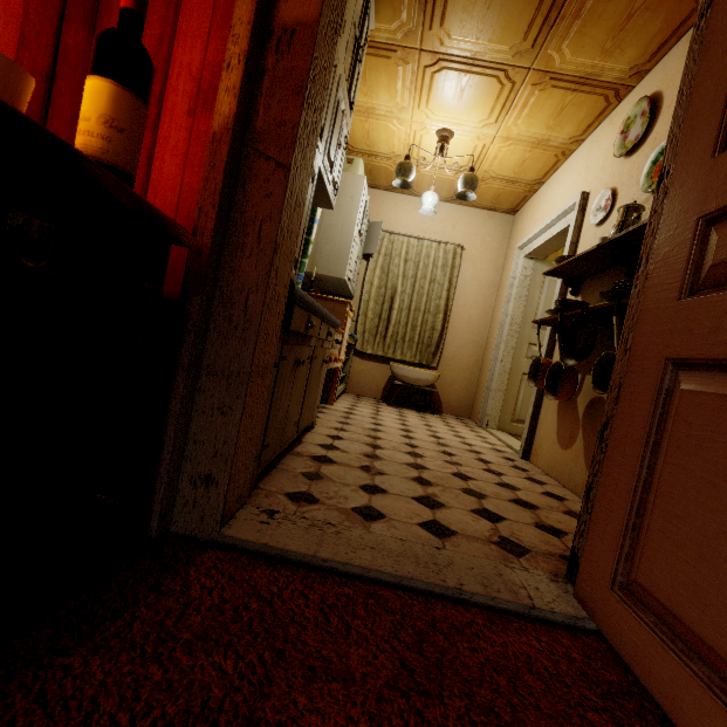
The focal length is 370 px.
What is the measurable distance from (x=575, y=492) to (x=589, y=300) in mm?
1374

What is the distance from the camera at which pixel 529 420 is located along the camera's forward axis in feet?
10.5

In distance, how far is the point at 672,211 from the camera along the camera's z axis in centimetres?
106

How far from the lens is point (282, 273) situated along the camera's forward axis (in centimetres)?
117

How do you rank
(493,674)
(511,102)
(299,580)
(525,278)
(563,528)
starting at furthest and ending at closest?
(525,278), (511,102), (563,528), (299,580), (493,674)

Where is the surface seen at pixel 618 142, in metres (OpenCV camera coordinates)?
(1.87, -1.62, 2.76)

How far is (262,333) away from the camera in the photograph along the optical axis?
1099 millimetres

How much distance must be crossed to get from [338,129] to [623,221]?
1.75m

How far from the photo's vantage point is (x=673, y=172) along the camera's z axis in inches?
42.8

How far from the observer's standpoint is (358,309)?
539cm

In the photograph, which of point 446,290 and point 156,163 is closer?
point 156,163

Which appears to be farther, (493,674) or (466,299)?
(466,299)

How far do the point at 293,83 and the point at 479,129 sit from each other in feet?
10.6

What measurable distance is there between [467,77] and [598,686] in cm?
371

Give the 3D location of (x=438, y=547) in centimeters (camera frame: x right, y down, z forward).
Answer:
(25, 62, 126)

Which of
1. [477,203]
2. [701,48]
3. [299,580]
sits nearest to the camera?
[299,580]

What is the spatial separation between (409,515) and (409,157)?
330cm

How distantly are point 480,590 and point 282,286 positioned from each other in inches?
42.5

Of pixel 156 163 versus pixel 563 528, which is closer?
pixel 156 163

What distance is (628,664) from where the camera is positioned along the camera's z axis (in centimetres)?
88

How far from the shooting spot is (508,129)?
350 cm

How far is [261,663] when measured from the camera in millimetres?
716

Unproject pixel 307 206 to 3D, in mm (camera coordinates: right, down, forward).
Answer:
(-282, -781, 1873)
